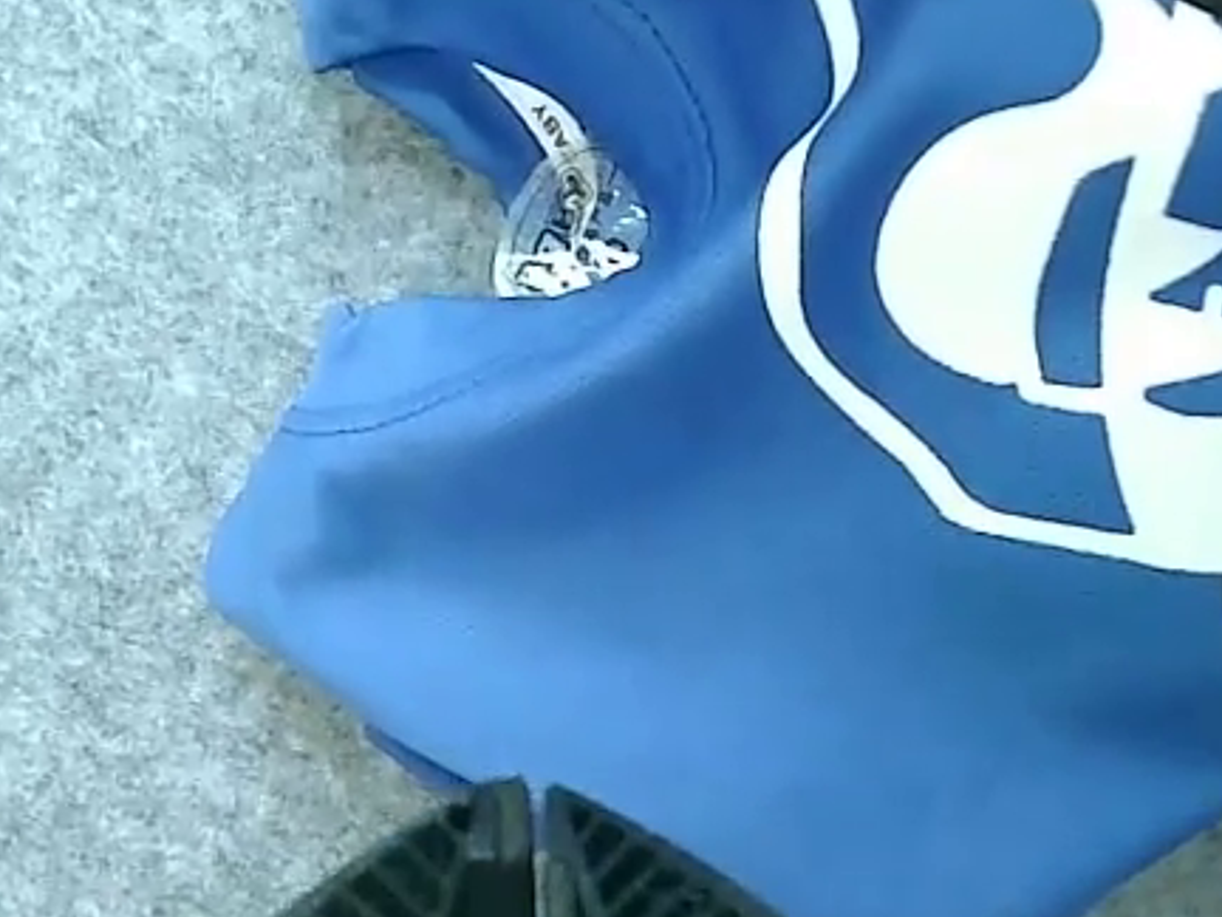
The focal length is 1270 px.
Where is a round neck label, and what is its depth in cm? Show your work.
Pixel: (572, 233)
Edges: (500, 242), (641, 201)
Span in pixels = √((641 − 500)² + (242 − 201)²) = 147 px
Real span ≈ 2.5 cm
Distance from the camera = focal length × real span / span in pixels = 1270 × 2.5 / 147 = 21.6 cm
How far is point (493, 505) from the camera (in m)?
0.20
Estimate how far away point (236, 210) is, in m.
0.25
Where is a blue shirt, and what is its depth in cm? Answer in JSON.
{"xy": [1025, 434], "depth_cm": 17.8}
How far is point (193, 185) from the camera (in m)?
0.25
